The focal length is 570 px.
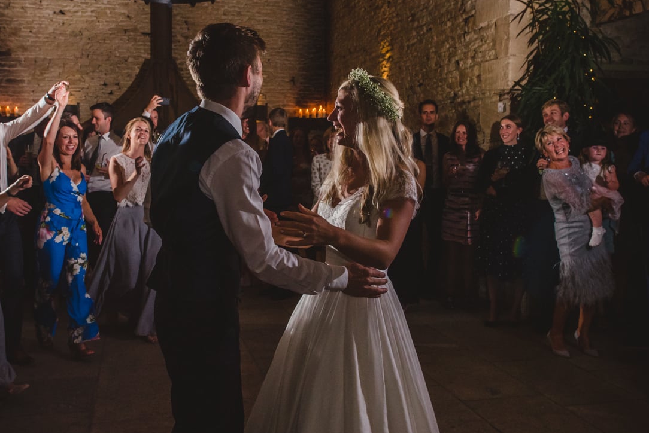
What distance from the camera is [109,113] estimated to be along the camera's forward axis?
5.19 m

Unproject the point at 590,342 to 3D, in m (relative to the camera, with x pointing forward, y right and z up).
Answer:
(4.47, 1.95, -0.92)

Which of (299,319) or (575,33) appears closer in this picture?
(299,319)

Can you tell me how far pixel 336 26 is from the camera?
35.2 feet

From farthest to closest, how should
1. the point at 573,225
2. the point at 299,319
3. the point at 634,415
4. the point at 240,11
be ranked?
the point at 240,11
the point at 573,225
the point at 634,415
the point at 299,319

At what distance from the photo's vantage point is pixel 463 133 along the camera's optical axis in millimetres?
5708

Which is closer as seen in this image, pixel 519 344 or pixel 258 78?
pixel 258 78

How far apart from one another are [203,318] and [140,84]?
907cm

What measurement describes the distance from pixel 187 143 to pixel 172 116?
339 inches

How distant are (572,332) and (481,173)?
4.77 feet

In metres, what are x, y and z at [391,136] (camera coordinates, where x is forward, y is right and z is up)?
(2.07, 0.24, 0.29)

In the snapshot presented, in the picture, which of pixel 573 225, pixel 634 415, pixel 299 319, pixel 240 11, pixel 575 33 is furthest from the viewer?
pixel 240 11

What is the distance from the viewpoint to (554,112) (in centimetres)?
459

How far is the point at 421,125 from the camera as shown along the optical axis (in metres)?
6.43

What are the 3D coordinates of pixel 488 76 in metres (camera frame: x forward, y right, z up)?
(5.94, 1.66, 1.43)

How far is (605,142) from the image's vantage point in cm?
499

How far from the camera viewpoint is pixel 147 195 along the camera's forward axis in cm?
444

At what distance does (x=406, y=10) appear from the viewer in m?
7.83

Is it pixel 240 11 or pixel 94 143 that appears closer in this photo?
pixel 94 143

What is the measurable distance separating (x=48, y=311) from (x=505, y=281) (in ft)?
11.4

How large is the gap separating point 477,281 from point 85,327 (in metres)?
3.56

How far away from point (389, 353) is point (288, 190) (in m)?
4.06

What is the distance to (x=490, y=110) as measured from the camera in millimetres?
5918
